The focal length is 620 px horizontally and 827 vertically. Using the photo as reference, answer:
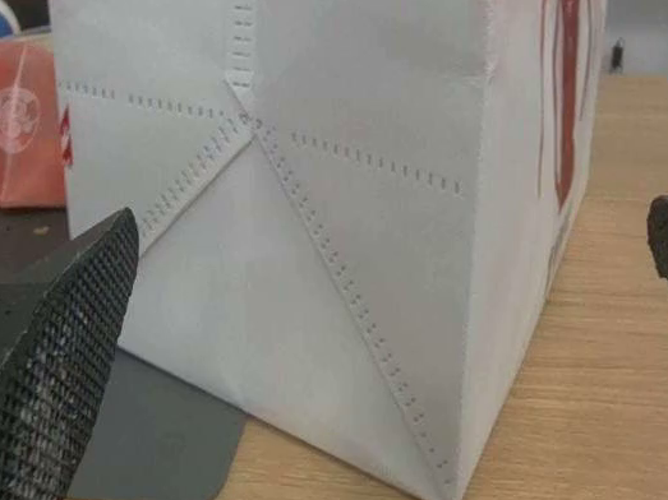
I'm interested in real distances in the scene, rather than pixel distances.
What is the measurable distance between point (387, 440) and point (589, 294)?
14.8 cm

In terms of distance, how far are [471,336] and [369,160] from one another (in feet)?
0.17

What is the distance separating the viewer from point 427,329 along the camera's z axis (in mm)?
196

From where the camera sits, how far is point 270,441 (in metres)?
0.23

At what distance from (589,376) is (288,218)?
133mm

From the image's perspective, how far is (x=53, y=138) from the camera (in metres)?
0.42

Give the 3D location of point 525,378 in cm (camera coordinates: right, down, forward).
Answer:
(7.7, 3.9, 25.2)

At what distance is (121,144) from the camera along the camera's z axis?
9.82 inches

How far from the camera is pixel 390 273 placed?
199 mm

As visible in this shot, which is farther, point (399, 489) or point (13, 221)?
point (13, 221)

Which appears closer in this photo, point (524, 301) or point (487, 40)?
point (487, 40)

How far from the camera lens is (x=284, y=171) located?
0.21 meters

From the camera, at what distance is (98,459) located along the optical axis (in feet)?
0.75

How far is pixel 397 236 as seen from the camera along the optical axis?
0.20 metres

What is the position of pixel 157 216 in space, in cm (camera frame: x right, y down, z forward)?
(-7.1, -1.0, 25.0)

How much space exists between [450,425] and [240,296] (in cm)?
8.7

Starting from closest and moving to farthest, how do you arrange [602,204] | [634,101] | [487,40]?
[487,40] → [602,204] → [634,101]

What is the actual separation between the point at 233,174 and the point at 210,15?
0.04 metres

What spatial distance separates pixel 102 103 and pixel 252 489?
0.424 ft

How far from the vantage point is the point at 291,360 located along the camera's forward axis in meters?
0.23

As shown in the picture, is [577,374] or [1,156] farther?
[1,156]

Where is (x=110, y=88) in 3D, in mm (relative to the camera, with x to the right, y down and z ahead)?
(-89, -48, 245)

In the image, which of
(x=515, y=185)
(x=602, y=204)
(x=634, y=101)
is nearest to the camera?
(x=515, y=185)
